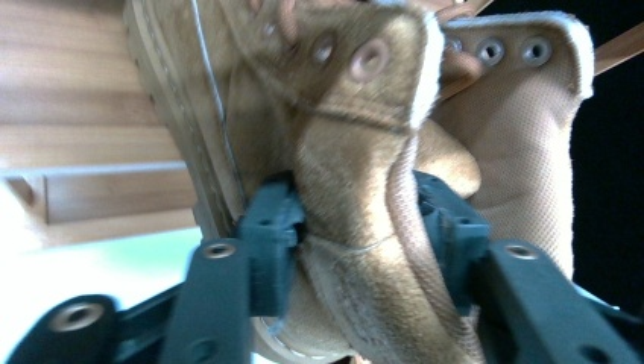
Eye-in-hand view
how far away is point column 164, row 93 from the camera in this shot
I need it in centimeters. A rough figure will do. I'd estimate 16 centimeters.
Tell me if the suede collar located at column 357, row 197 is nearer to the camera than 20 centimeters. yes
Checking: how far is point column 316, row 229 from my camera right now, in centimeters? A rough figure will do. Maybe 9 centimeters.
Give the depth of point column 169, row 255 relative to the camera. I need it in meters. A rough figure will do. It's about 0.33 meters away.
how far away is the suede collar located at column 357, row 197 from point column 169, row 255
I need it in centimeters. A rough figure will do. Around 30 centimeters.
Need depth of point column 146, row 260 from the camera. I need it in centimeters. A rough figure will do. It's 32 centimeters away.
